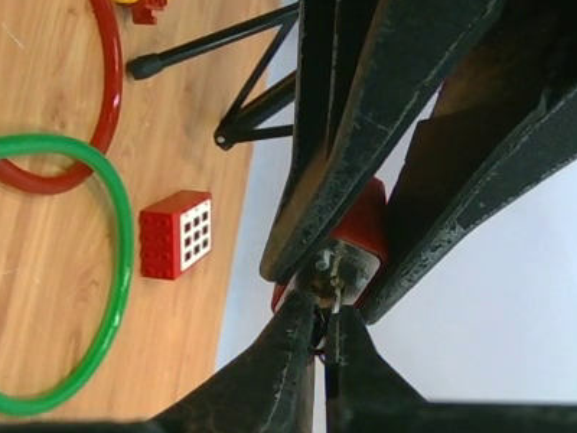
proximity winner the spot at [411, 224] vs the spot at [110, 240]:
the spot at [411, 224]
deeper of the spot at [106, 97] and the spot at [282, 280]:
the spot at [106, 97]
lens-to-spot at [319, 191] distance:
13.0 centimeters
nearer of the spot at [316, 285] and the spot at [124, 195]:
the spot at [316, 285]
3D dist the spot at [282, 280] to the spot at [124, 195]:
37.0 centimeters
